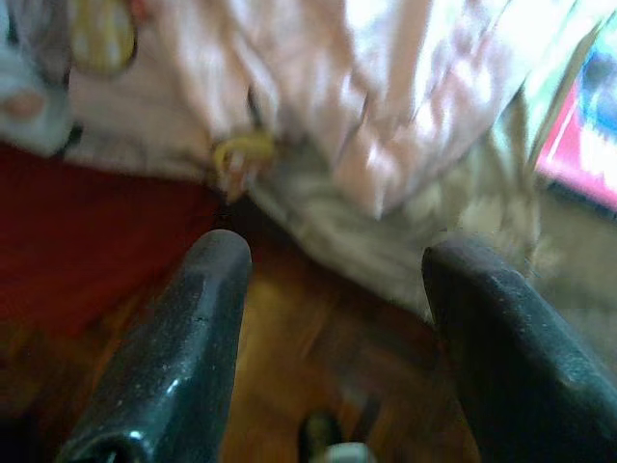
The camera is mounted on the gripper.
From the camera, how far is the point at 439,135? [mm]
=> ~274 millimetres
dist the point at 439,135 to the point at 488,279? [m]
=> ~0.223 metres
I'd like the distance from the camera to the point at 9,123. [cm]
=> ~31.5 centimetres
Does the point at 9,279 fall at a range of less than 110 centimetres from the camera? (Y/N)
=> Y
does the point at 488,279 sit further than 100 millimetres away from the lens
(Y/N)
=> N
